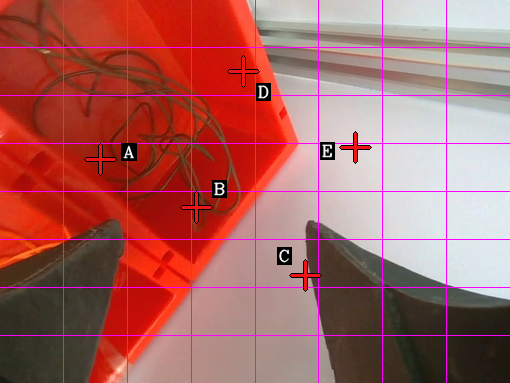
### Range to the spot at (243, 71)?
~19.3 centimeters.

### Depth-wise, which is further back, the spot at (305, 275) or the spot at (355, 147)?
The spot at (355, 147).

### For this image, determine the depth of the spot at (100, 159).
~21.3 centimeters.

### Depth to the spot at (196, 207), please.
~23.0 centimeters.

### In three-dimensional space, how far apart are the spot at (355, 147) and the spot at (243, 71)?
~8.8 centimeters.

